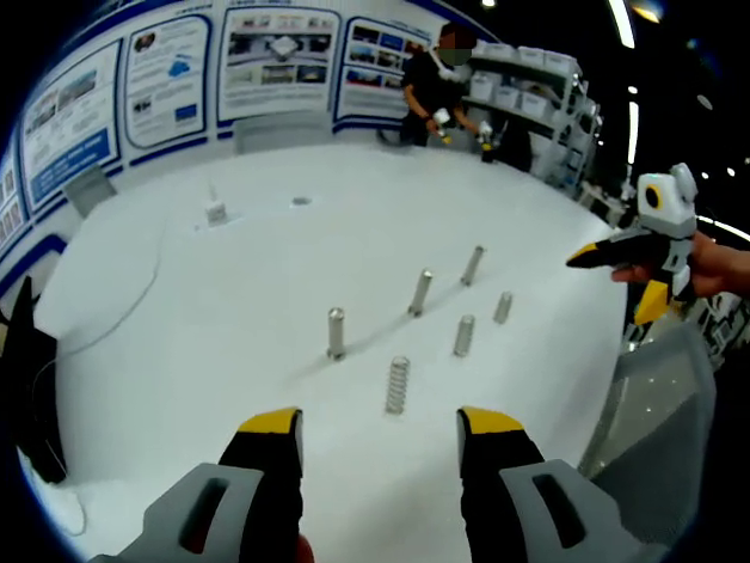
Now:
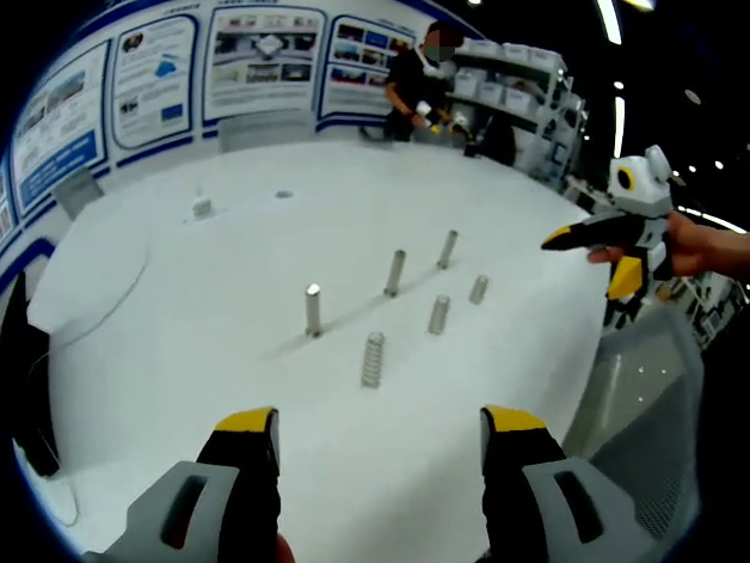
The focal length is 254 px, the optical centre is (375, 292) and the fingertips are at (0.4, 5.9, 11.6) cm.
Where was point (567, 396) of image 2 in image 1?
[586, 416]
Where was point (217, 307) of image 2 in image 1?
[233, 323]
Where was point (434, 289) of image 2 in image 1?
[458, 308]
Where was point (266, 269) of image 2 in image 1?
[284, 283]
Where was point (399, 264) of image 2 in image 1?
[425, 285]
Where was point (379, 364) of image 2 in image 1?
[404, 390]
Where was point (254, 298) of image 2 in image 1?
[272, 314]
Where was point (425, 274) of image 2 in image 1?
[449, 291]
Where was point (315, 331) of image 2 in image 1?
[337, 353]
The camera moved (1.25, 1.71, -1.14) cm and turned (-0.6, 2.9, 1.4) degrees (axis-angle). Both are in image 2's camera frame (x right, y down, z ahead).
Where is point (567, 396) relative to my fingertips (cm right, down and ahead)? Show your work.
Match in image 1: (586, 416)
Lens distortion: too large to triangulate
Estimated depth: about 21.2 cm
Right of the camera: about 22.2 cm
Down from the camera: about 11.9 cm
From the fingertips = (right, down, depth) - fingertips = (22.2, 11.9, 21.2) - (0.4, 5.9, 11.6) = (21.8, 6.0, 9.6) cm
Would closing now pinch that exact spot? no
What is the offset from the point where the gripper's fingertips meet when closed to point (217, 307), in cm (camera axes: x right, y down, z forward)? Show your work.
Match in image 1: (233, 323)
Lens distortion: too large to triangulate
Estimated depth: about 24.0 cm
Right of the camera: about -17.3 cm
Down from the camera: about 1.7 cm
From the fingertips = (right, down, depth) - fingertips = (-17.3, 1.7, 24.0) - (0.4, 5.9, 11.6) = (-17.7, -4.2, 12.4) cm
Would closing now pinch that exact spot? no
